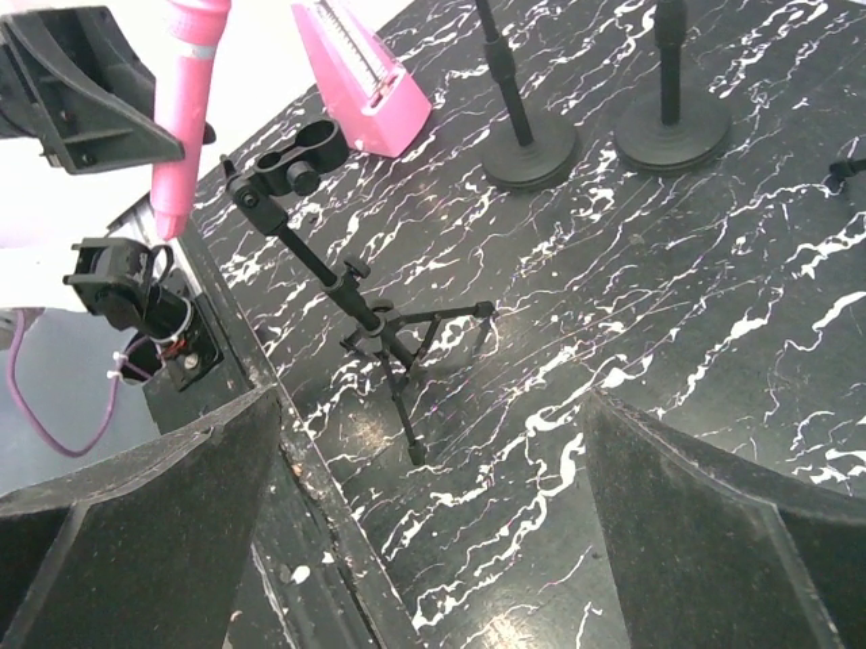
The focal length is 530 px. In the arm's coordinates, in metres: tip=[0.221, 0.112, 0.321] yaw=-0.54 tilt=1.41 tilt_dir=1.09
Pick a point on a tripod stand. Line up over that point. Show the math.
Tripod stand: pixel (290, 169)
Going straight down, the gripper lands at: (576, 552)
Offset right in the image ≈ -0.099 m
Offset up in the image ≈ 0.171 m
Image right, in the arm's axes = (cos(yaw), sin(yaw)) = (cos(-0.54), sin(-0.54)) = (0.858, -0.514)
Image up, in the arm's axes = (-sin(yaw), cos(yaw)) = (0.514, 0.858)
Move = offset right × image right + offset up × image up = -0.099 × (0.858, -0.514) + 0.171 × (0.514, 0.858) = (0.003, 0.198) m
Target = tip + move = (0.221, 0.112) + (0.003, 0.198) = (0.224, 0.310) m
Length of the move = √(0.003² + 0.198²) = 0.198 m
Lined up to begin with (within 0.02 m)? 0.198 ≥ 0.02, so no
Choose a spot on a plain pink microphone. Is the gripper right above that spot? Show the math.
Plain pink microphone: pixel (196, 20)
Going straight down, the gripper lands at: (576, 552)
Offset right in the image ≈ -0.146 m
Offset up in the image ≈ 0.262 m
Image right, in the arm's axes = (cos(yaw), sin(yaw)) = (cos(-0.54), sin(-0.54)) = (0.858, -0.514)
Image up, in the arm's axes = (-sin(yaw), cos(yaw)) = (0.514, 0.858)
Move = offset right × image right + offset up × image up = -0.146 × (0.858, -0.514) + 0.262 × (0.514, 0.858) = (0.009, 0.300) m
Target = tip + move = (0.221, 0.112) + (0.009, 0.300) = (0.230, 0.412) m
Length of the move = √(0.009² + 0.300²) = 0.300 m
Lined up (within 0.02 m)? 0.300 ≥ 0.02, so no
